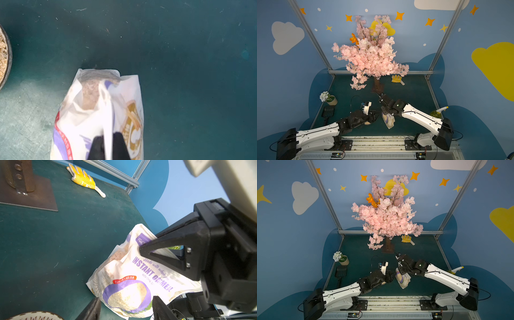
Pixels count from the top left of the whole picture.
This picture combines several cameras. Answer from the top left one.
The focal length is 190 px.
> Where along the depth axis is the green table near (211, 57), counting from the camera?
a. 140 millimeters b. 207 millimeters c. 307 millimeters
c
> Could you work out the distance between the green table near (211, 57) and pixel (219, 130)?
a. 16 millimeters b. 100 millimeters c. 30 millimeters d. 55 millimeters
b
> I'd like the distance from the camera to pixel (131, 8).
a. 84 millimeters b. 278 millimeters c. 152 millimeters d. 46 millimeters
b
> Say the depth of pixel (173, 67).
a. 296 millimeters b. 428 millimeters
a
